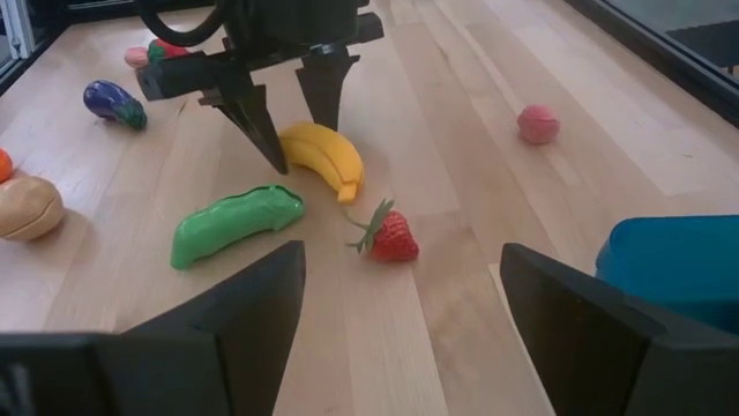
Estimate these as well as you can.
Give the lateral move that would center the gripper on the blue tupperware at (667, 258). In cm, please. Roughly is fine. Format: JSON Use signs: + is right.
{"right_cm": 14}
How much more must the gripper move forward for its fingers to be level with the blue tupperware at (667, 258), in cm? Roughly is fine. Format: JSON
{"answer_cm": 7}
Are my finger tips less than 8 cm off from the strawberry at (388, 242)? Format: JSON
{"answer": false}
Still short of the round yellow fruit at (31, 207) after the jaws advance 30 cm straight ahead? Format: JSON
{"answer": false}
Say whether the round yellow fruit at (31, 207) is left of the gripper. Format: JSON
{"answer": true}
